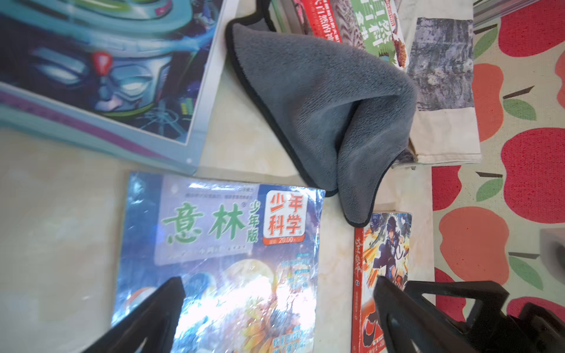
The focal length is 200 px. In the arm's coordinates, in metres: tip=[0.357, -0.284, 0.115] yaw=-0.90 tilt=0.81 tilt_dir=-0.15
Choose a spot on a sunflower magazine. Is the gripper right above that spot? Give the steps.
Sunflower magazine: pixel (219, 244)
Going straight down, the gripper lands at: (211, 240)
Offset right in the picture ~ 0.008 m
Offset up in the picture ~ -0.004 m
Picture right, in the arm's axes = (cos(yaw), sin(yaw)) = (cos(-0.90), sin(-0.90)) = (0.622, -0.783)
Picture up, in the arm's axes = (-sin(yaw), cos(yaw)) = (0.783, 0.622)
Move = offset right * picture right + offset up * picture up = 0.008 * (0.622, -0.783) + (-0.004) * (0.783, 0.622) = (0.002, -0.009) m
New position = tip + move = (0.357, -0.284) + (0.002, -0.009) = (0.359, -0.293) m
Length of the move = sqrt(0.002**2 + (-0.009)**2) = 0.009 m
Lined up (within 0.02 m)? 0.009 < 0.02, so yes
